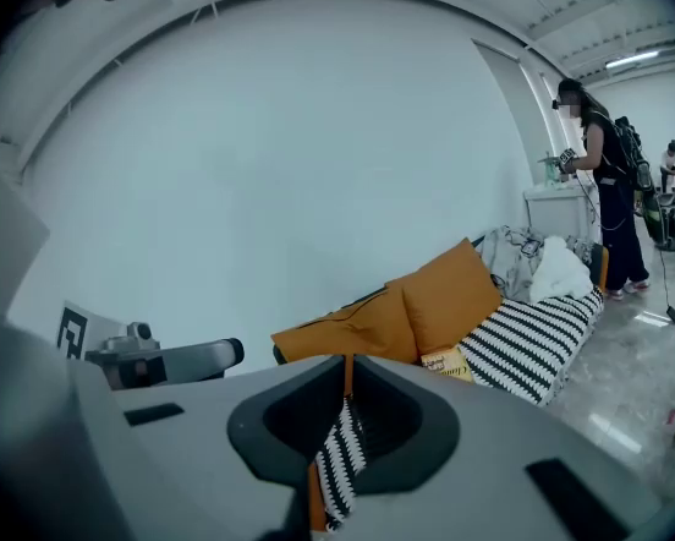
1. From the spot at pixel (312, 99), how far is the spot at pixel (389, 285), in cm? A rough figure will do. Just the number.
86
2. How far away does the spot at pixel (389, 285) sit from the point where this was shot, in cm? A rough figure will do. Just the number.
73
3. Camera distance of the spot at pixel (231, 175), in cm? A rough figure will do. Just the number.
61
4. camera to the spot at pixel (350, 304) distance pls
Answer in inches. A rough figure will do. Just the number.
31
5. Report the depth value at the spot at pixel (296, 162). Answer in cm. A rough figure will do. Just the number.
65
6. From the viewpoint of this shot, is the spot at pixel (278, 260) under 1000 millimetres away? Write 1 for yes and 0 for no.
1
